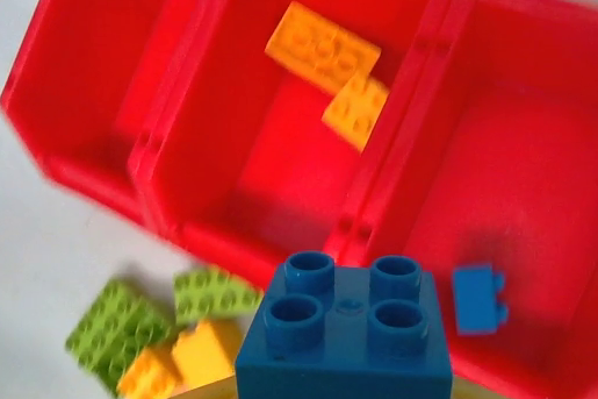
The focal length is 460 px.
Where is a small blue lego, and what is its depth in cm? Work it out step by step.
Position in the image: (478, 299)
Edges: (476, 266), (483, 334)
Size in the image = √((483 − 476)² + (334 − 266)²) = 68 px
True size ≈ 3.4 cm
Depth = focal length × true size ÷ size in the image = 460 × 3.4 ÷ 68 = 23.0 cm
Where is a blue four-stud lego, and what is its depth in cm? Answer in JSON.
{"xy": [345, 386], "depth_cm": 6.3}
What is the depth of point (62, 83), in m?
0.300
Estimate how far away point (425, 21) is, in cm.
20.6
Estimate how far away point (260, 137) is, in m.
0.307
